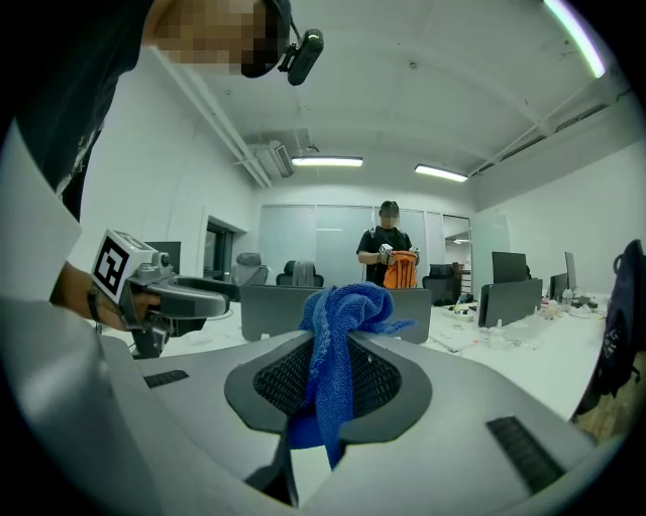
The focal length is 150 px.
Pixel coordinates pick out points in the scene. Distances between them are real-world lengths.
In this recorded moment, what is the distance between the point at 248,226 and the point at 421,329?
10.568 feet

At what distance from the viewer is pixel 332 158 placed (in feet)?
6.925

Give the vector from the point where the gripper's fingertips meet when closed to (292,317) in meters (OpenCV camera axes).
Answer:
(-0.141, 0.190, 0.460)

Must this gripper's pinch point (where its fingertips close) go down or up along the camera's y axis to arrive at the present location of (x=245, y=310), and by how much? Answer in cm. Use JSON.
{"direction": "down", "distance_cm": 17.3}

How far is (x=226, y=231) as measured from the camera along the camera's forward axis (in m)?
2.536

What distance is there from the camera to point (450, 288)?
4.894 feet

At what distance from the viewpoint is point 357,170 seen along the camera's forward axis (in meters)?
2.884

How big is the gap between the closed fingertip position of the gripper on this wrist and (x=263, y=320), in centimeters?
56.8

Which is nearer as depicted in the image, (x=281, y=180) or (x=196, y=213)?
(x=196, y=213)

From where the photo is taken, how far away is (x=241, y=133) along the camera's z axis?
6.670 feet

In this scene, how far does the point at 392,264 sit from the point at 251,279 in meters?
1.459

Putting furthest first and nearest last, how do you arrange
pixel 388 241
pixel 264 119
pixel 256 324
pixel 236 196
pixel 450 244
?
pixel 450 244, pixel 236 196, pixel 264 119, pixel 388 241, pixel 256 324

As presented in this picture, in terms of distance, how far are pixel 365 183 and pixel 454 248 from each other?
7.805 feet

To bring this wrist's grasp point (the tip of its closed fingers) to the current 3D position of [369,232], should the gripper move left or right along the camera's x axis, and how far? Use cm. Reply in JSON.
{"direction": "right", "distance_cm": 41.0}

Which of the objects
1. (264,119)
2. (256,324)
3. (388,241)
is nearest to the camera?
(256,324)

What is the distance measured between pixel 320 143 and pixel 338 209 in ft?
4.530

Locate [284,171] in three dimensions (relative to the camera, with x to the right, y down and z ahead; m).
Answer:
(-0.909, -1.682, 2.739)

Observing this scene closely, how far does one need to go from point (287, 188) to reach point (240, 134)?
4.476 feet

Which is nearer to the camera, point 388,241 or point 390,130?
point 388,241

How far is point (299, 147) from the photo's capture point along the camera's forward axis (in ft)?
7.715

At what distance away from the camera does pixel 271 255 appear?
2.877 metres

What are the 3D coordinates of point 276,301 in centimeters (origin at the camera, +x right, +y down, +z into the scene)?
(-21.1, 17.9, 56.6)

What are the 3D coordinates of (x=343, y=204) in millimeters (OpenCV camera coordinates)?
(268, -1019, 2875)

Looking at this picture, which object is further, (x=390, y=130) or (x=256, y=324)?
(x=390, y=130)

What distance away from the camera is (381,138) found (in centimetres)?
235.8

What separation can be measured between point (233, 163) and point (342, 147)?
6.854 ft

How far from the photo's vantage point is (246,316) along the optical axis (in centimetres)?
56.3
